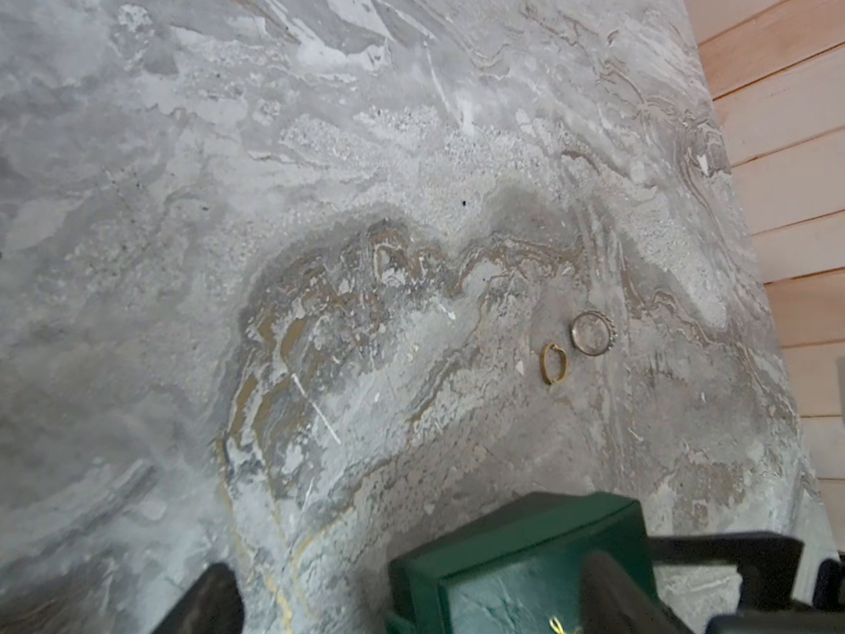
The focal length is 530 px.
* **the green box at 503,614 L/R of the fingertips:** Right.
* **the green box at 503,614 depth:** 15.3 cm.
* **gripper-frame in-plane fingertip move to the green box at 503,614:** 2.7 cm right; 6.1 cm down.
